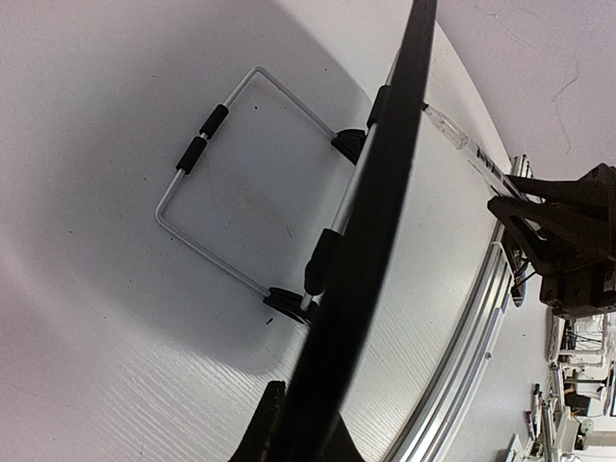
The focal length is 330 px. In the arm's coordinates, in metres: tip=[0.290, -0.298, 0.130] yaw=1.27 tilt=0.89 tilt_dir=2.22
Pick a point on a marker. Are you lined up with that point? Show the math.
Marker: pixel (499, 182)
Going straight down, the gripper lands at: (187, 343)
Error right in the image ≈ 0.122 m
Error up in the image ≈ 0.090 m
Image right, in the arm's axes = (cos(yaw), sin(yaw)) = (cos(1.27), sin(1.27)) = (0.296, 0.955)
Image up, in the arm's axes = (-sin(yaw), cos(yaw)) = (-0.955, 0.296)
Move = error right × image right + error up × image up = 0.122 × (0.296, 0.955) + 0.090 × (-0.955, 0.296) = (-0.050, 0.143) m
Goal = tip + move = (0.290, -0.298) + (-0.050, 0.143) = (0.240, -0.155) m
Distance to move = √((-0.050)² + 0.143²) = 0.151 m
Lined up (within 0.02 m)? 0.151 ≥ 0.02, so no
